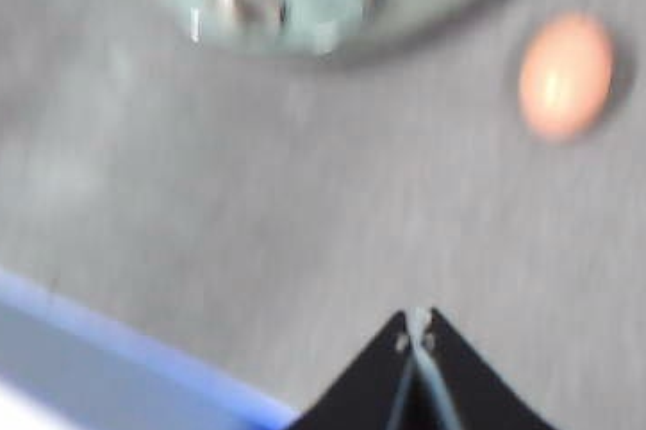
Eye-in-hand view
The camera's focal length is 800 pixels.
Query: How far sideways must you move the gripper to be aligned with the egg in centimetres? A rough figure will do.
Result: right by 7 centimeters
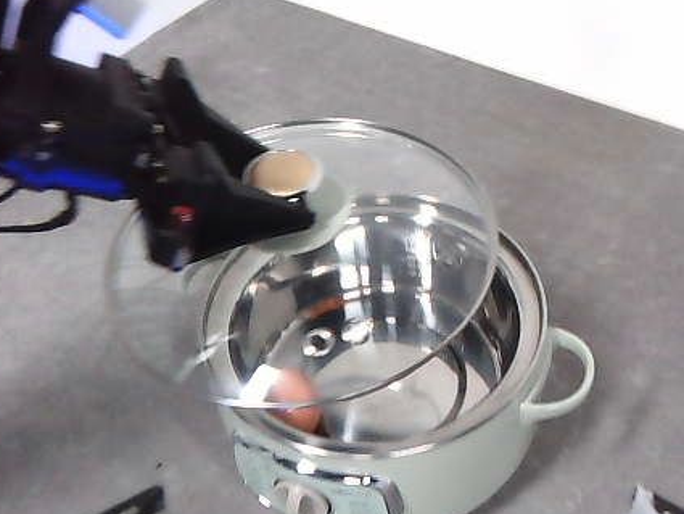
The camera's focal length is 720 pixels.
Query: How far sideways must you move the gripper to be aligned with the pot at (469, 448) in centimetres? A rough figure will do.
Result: right by 4 centimeters
